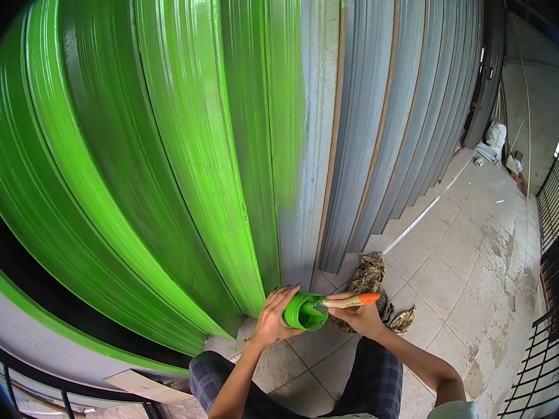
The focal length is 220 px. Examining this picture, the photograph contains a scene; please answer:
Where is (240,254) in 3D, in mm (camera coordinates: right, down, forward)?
(-76, 87, 409)

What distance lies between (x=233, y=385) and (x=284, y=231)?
1.201 ft

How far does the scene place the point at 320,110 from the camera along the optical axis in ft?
1.010

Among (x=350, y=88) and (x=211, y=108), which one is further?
(x=350, y=88)

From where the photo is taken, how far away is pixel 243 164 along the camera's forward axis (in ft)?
0.936

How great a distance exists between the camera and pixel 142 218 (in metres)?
0.237

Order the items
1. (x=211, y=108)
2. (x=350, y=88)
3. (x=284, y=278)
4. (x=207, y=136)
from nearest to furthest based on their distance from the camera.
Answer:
(x=211, y=108) → (x=207, y=136) → (x=350, y=88) → (x=284, y=278)

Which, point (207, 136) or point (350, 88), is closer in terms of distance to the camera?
point (207, 136)

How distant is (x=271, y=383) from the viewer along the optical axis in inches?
22.48

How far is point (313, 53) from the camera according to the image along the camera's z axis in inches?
9.58

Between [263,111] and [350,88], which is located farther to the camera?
[350,88]

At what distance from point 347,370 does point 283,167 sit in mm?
727

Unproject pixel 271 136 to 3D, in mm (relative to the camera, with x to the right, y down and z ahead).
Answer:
(-13, -119, 337)

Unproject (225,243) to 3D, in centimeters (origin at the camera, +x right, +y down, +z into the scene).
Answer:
(-10.2, 6.4, 39.5)

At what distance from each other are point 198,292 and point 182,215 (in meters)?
0.173

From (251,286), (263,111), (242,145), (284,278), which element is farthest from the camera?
(284,278)

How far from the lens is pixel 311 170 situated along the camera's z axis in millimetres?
390

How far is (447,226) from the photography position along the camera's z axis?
1010 millimetres

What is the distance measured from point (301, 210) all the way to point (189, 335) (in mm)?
508

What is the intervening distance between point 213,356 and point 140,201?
0.393 metres

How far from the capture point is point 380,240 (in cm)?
94.5

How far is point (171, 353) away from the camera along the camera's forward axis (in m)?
0.559

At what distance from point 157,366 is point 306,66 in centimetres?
77.0
